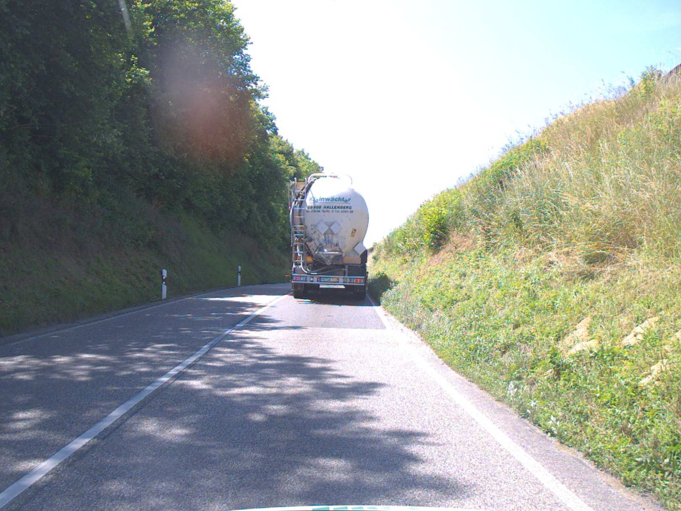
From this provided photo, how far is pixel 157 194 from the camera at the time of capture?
30.8m

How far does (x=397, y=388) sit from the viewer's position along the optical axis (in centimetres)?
770

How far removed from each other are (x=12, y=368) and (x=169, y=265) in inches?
741

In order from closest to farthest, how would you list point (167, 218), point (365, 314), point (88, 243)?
point (365, 314) → point (88, 243) → point (167, 218)

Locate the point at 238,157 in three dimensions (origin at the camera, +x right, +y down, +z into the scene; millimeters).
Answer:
(-6139, -5615, 41396)

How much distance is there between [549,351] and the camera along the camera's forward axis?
26.1 ft

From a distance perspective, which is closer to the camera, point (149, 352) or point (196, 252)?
point (149, 352)

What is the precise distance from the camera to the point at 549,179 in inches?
464

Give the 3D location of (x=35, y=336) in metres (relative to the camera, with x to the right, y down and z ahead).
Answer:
(-5.25, 1.33, 11.76)

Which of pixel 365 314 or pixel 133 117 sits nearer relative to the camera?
pixel 365 314

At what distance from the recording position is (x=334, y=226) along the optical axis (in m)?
21.1

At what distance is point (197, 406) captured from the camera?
21.8ft

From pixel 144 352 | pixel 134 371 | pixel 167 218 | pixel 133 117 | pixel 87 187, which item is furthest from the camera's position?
pixel 167 218

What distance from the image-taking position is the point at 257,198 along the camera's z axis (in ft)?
186

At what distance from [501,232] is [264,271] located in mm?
38795

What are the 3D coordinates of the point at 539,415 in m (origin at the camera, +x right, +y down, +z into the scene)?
(1.78, 1.36, 6.17)

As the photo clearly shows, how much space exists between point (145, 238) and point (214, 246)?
14.4 metres

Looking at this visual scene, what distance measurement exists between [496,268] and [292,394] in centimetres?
591

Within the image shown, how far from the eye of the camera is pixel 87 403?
664 cm

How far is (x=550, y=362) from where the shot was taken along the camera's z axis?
762 centimetres

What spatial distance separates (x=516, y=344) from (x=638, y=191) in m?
2.65

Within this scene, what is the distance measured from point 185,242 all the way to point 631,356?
28.0 metres
